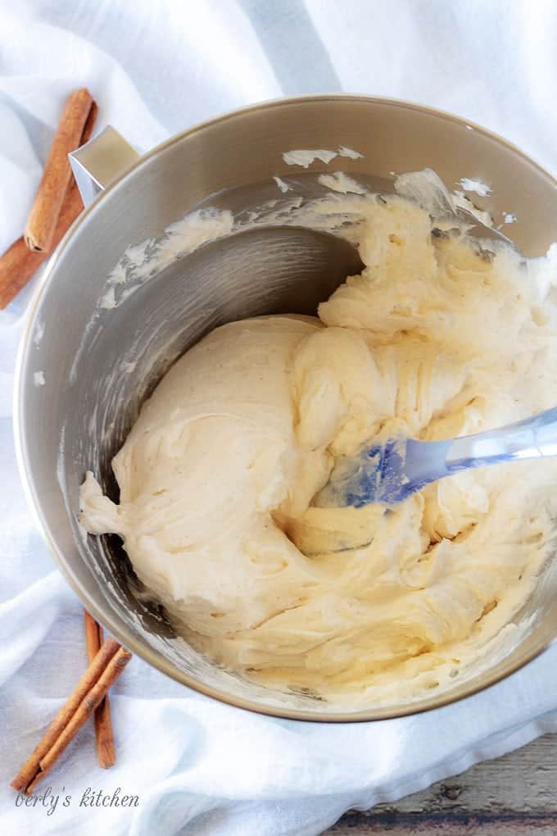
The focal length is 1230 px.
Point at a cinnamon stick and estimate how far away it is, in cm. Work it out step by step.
Position in the image: (56, 172)
Opposite edges: (33, 249), (83, 87)
Apparent size = √((83 - 33)² + (249 - 87)²) = 170 px
Real size ≈ 7.7 cm
Depth = focal length × real size / apparent size = 1230 × 7.7 / 170 = 55.7 cm
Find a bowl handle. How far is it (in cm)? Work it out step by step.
Position in the image: (101, 162)
Opposite edges: (78, 187), (123, 137)
Apparent size = √((123 - 78)² + (187 - 137)²) = 67 px
Real size ≈ 2.5 cm
Depth = focal length × real size / apparent size = 1230 × 2.5 / 67 = 45.9 cm
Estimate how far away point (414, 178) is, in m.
0.478
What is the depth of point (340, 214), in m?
0.504
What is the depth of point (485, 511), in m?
0.516
